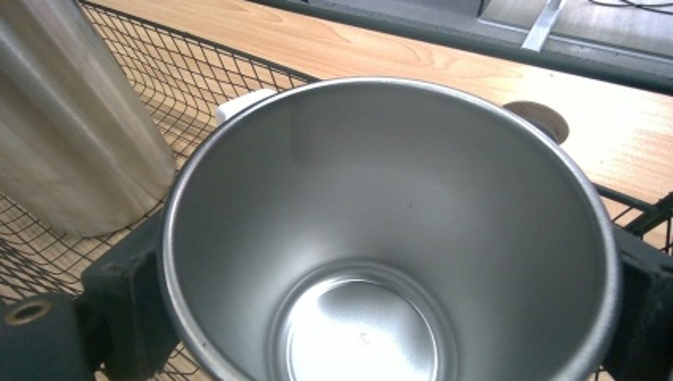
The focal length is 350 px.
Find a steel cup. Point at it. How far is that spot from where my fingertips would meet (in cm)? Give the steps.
Where the fingertips would meet: at (363, 210), depth ≈ 11.2 cm
Steel cup: at (381, 197), depth ≈ 10.4 cm
Ahead = object depth - fingertip depth = 10.4 - 11.2 = -0.8 cm
Right of the fingertips ≈ 0.5 cm
Down from the fingertips ≈ -0.4 cm
Straight-line distance = √(ahead² + right² + down²) = √((-0.8)² + 0.5² + (-0.4)²) = 1.0 cm
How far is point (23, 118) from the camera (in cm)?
15.5
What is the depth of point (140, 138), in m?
0.21
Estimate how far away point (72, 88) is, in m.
0.16
